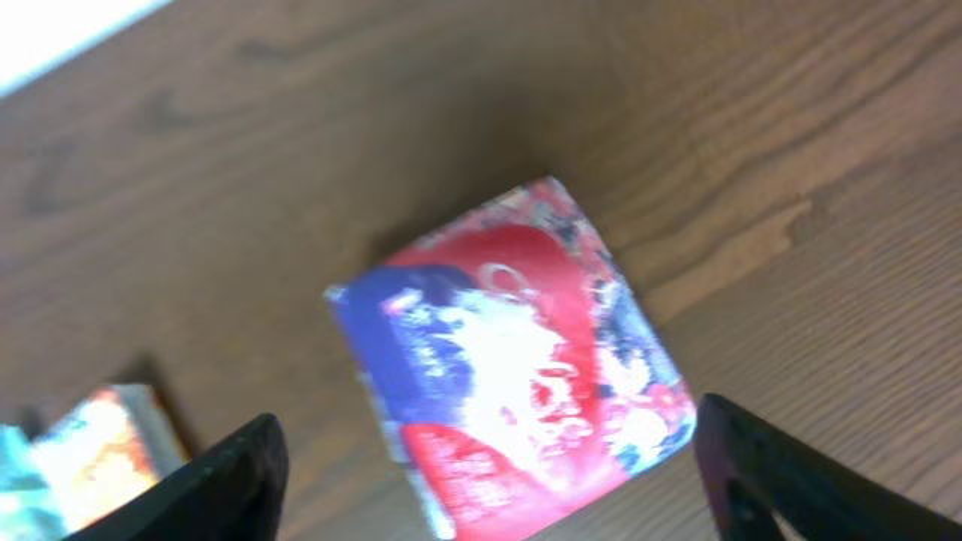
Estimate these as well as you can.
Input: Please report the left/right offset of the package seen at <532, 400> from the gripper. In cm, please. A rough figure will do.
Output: 2 cm to the right.
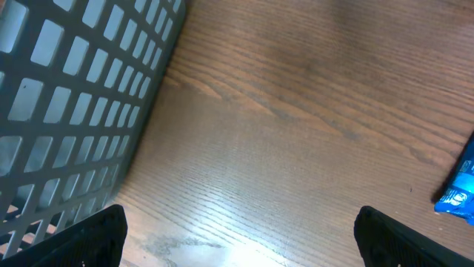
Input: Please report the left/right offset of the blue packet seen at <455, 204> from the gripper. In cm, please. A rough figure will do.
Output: 24 cm to the right.
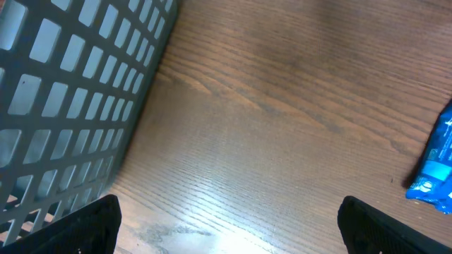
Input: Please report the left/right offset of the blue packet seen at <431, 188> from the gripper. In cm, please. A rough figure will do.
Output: 24 cm to the right.
